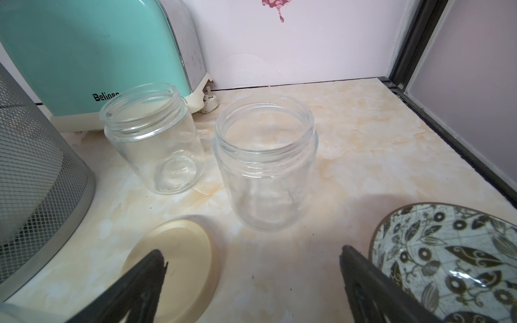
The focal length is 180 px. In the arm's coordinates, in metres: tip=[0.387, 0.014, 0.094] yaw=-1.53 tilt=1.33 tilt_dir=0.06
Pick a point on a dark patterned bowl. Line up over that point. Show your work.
Dark patterned bowl: at (447, 259)
Where the gripper would land: (262, 303)
Error right in the image ≈ 0.143 m
Error up in the image ≈ 0.018 m
Image right, in the arm's axes = (cos(yaw), sin(yaw)) = (cos(-1.53), sin(-1.53)) = (0.041, -0.999)
Image up, in the arm's axes = (-sin(yaw), cos(yaw)) = (0.999, 0.041)
Move = error right × image right + error up × image up = 0.143 × (0.041, -0.999) + 0.018 × (0.999, 0.041) = (0.024, -0.142) m
Goal = tip + move = (0.387, 0.014) + (0.024, -0.142) = (0.411, -0.128) m
Distance to move = √(0.024² + (-0.142)²) = 0.144 m
Lined up before the move (within 0.02 m)? 0.144 ≥ 0.02, so no
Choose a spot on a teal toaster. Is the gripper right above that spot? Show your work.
Teal toaster: at (84, 56)
Where the gripper would land: (262, 303)
Error right in the image ≈ -0.247 m
Error up in the image ≈ 0.250 m
Image right, in the arm's axes = (cos(yaw), sin(yaw)) = (cos(-1.53), sin(-1.53)) = (0.041, -0.999)
Image up, in the arm's axes = (-sin(yaw), cos(yaw)) = (0.999, 0.041)
Move = error right × image right + error up × image up = -0.247 × (0.041, -0.999) + 0.250 × (0.999, 0.041) = (0.240, 0.257) m
Goal = tip + move = (0.387, 0.014) + (0.240, 0.257) = (0.627, 0.271) m
Distance to move = √(0.240² + 0.257²) = 0.352 m
Lined up (within 0.02 m)? 0.352 ≥ 0.02, so no
